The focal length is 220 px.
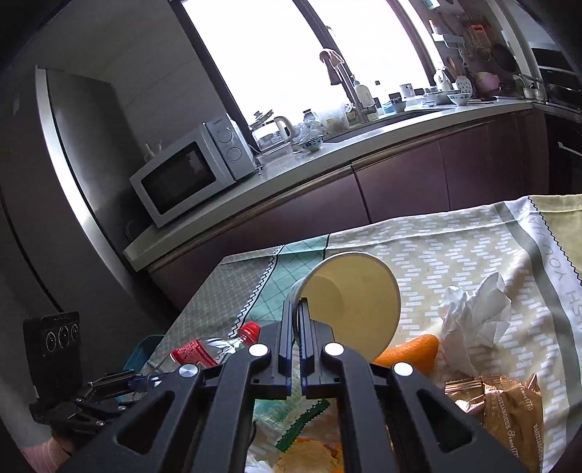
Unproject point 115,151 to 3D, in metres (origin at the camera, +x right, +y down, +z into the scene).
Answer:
(-0.782, -0.444, 0.674)

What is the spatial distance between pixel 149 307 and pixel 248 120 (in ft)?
3.099

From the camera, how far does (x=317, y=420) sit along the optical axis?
139 mm

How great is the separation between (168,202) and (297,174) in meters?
0.513

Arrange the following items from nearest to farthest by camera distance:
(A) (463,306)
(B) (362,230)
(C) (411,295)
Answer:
(A) (463,306)
(C) (411,295)
(B) (362,230)

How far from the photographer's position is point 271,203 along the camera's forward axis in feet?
1.929

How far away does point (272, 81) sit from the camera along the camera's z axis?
0.968 m

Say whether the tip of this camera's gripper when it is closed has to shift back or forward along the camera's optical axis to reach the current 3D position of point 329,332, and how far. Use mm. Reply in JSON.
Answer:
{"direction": "back", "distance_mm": 36}

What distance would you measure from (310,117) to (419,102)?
0.664m

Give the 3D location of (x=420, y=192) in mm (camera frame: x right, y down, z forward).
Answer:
(417, -197, 627)

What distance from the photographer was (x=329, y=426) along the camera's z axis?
0.131 meters

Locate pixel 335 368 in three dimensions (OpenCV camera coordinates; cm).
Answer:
(1.6, 4.2, 7.3)

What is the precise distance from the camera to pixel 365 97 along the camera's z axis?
0.898 meters

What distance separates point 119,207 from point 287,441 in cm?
88.1

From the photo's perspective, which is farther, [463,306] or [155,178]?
[155,178]

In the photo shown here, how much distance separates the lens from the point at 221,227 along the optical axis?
601 millimetres

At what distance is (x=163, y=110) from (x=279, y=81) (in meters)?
0.648

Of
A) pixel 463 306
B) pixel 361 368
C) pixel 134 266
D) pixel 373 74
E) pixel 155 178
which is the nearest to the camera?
pixel 361 368

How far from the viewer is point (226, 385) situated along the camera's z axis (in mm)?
59

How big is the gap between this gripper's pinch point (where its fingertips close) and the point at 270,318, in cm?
14.7

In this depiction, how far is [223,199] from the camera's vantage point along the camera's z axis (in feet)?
2.026

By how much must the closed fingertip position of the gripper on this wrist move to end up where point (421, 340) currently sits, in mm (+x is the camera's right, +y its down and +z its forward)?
(97, 30, 10)

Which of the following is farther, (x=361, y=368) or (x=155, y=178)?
(x=155, y=178)

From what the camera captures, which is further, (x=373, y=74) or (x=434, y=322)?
(x=373, y=74)

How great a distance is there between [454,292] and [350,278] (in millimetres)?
80

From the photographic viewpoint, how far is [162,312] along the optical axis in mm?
676

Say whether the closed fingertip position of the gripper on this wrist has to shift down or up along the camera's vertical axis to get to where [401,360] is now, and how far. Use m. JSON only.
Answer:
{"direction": "down", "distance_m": 0.040}
